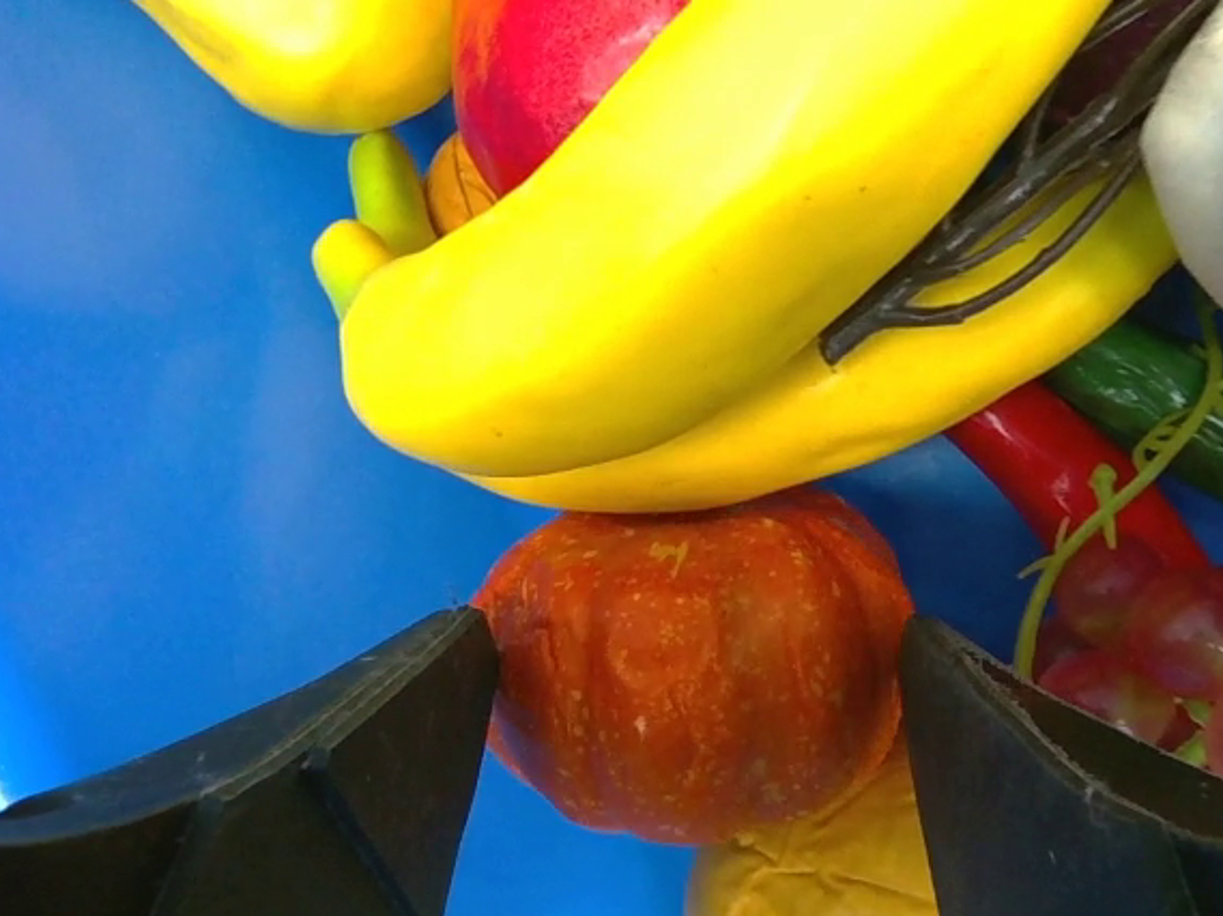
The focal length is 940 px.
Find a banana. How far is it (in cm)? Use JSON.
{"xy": [800, 123], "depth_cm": 9.3}
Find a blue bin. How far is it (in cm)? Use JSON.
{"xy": [117, 532], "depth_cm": 13.5}
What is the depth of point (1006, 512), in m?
0.18
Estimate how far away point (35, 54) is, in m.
0.16
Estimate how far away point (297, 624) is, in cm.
15.5
